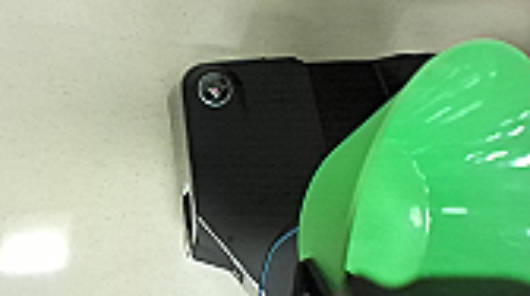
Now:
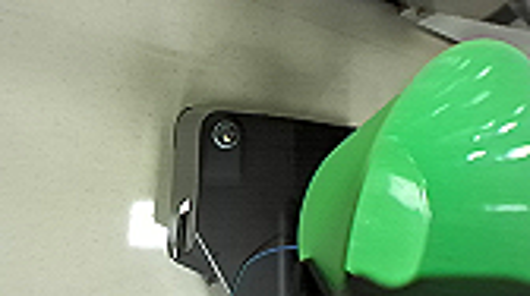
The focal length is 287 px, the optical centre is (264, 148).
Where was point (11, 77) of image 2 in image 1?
[16, 64]
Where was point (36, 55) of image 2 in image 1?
[39, 39]
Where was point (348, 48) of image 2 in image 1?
out of view
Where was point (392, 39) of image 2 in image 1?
out of view
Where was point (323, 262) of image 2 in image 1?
on the gripper
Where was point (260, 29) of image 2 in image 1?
out of view
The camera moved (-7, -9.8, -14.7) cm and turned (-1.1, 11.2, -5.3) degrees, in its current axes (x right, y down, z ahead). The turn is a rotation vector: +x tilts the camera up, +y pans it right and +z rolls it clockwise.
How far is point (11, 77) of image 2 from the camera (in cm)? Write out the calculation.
Match in image 1: (16, 64)
Lens distortion: small
Without the rotation = (16, 64) rotated by (1.1, -11.2, 5.3) degrees = (-94, 7)
Parallax in x = -94 - 11 = -105 px
Pixels from centre = -94 - 264 = -358 px
Depth = (focal length × move right - pixels from centre × move ahead) / parallax = (287 × (-7) - (-358) × (-14.7)) / (-105) = (-2009 - 5262.6) / (-105) = -7271.6 / (-105) = 69.3 cm
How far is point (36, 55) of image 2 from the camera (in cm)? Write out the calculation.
Match in image 1: (39, 39)
Lens distortion: small
Without the rotation = (39, 39) rotated by (1.1, -11.2, 5.3) degrees = (-57, -18)
Parallax in x = -57 - 36 = -93 px
Pixels from centre = -57 - 264 = -321 px
Depth = (focal length × move right - pixels from centre × move ahead) / parallax = (287 × (-7) - (-321) × (-14.7)) / (-93) = (-2009 - 4718.7) / (-93) = -6727.7 / (-93) = 72.3 cm
